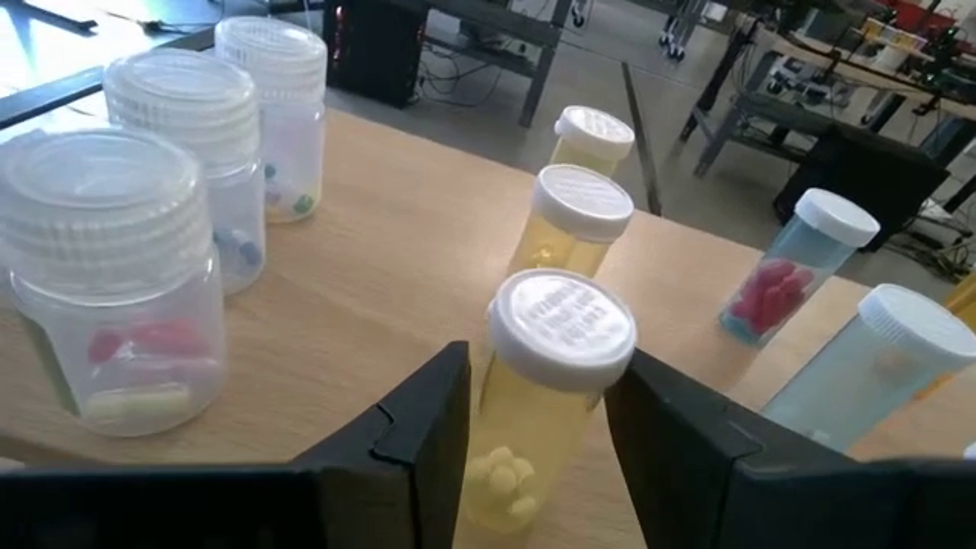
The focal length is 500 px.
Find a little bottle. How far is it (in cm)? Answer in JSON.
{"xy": [107, 229], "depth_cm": 8.5}
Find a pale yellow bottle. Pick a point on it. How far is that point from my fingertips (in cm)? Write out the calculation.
Where the fingertips would meet: pixel (545, 359), depth ≈ 10.9 cm
Pale yellow bottle: pixel (595, 134), depth ≈ 16.4 cm
Forward = object depth - fingertip depth = 16.4 - 10.9 = 5.5 cm
Right of the fingertips ≈ 2.2 cm
Down from the fingertips ≈ -6.5 cm
Total distance = √(forward² + right² + down²) = √(5.5² + 2.2² + (-6.5)²) = 8.8 cm
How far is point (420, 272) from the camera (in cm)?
18.6
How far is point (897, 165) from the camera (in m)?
2.472
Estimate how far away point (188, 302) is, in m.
0.106
